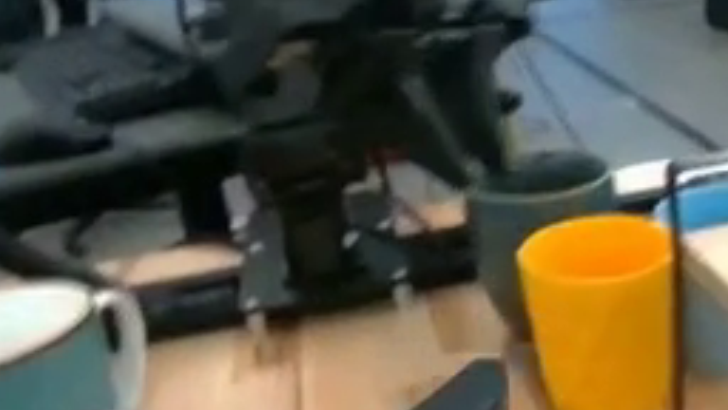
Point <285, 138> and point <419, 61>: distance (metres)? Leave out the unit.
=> 0.24
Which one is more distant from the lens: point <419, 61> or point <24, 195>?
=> point <24, 195>
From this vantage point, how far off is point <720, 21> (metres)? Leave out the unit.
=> 4.47
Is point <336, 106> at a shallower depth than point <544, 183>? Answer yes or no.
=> yes
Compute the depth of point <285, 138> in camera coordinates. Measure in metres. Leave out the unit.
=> 0.67
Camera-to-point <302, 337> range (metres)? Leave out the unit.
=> 0.68
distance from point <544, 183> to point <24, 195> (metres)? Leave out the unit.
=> 0.54
